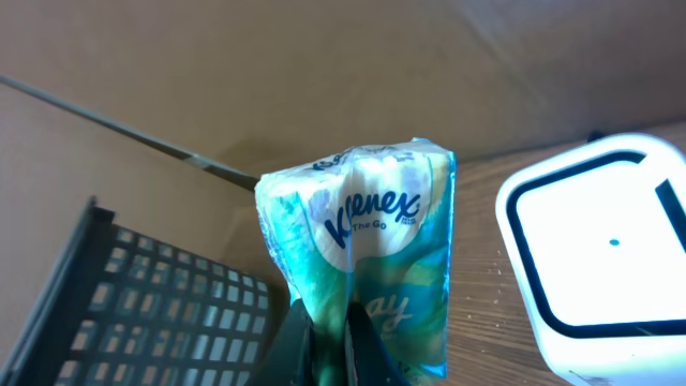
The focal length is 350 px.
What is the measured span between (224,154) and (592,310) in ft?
2.053

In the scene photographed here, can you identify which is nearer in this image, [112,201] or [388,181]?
[388,181]

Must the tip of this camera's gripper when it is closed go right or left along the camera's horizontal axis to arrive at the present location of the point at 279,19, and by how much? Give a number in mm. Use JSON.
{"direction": "left", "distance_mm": 43}

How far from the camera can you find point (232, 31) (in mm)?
276

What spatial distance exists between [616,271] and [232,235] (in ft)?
2.602

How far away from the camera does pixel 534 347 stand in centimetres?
24.2

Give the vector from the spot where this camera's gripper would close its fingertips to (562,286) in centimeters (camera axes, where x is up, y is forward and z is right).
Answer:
(-1.6, 8.9, 11.8)

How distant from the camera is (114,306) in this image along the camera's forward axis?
356mm

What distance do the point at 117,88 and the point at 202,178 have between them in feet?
1.440

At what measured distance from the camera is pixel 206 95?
420 millimetres

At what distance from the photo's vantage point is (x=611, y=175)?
0.569 feet

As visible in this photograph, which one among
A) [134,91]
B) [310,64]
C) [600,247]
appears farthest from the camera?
[134,91]

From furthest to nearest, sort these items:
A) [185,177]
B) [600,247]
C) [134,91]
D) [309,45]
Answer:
[185,177] > [134,91] > [309,45] > [600,247]

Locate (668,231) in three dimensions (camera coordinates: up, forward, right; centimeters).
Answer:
(-1.8, 15.4, 14.7)

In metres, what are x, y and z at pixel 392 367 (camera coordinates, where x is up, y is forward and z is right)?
(-0.031, 0.061, 0.009)

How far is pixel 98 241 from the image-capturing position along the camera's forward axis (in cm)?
35.6

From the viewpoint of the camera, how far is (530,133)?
0.981 ft

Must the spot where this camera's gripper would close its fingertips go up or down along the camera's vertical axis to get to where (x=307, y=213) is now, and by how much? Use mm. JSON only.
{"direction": "up", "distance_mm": 30}

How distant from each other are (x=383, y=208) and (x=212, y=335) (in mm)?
411

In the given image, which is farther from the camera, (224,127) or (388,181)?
(224,127)

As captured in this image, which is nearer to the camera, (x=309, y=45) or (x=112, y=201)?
(x=309, y=45)

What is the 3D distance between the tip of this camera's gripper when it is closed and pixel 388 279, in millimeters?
17

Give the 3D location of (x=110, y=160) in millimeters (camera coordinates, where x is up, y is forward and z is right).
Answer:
(72, 801, -532)

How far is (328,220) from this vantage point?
7.9cm

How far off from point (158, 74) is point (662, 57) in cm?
45.1

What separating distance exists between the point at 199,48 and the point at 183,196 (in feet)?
2.092

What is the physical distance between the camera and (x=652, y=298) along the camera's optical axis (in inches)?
6.09
